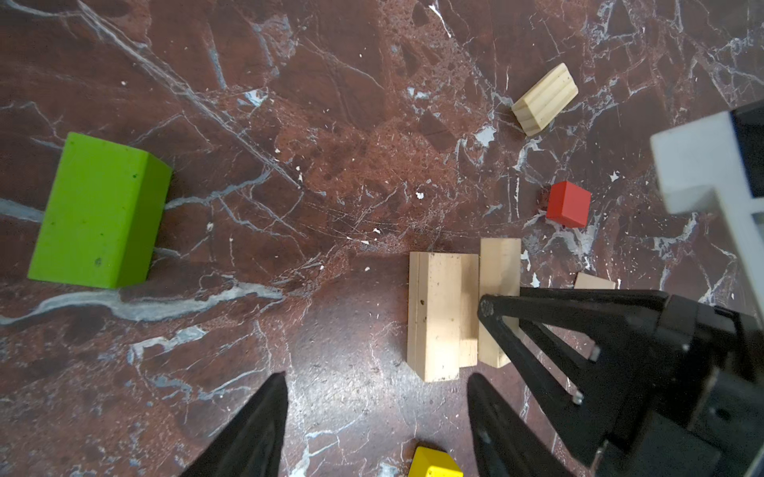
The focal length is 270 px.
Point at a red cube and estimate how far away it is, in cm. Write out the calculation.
Position in the image: (566, 211)
Edge pixels: (548, 201), (589, 207)
Apparent size = sqrt((589 - 548)^2 + (207 - 201)^2) = 41 px
Actual size: about 3.5 cm
Depth = focal length * actual size / apparent size = 270 * 3.5 / 41 = 23.0 cm
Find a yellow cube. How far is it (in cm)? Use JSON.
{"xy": [433, 462], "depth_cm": 18.0}
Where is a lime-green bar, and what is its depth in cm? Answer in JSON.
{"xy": [99, 229], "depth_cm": 12.0}
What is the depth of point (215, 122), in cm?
16.0
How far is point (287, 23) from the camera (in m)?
0.175
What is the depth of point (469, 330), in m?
0.184
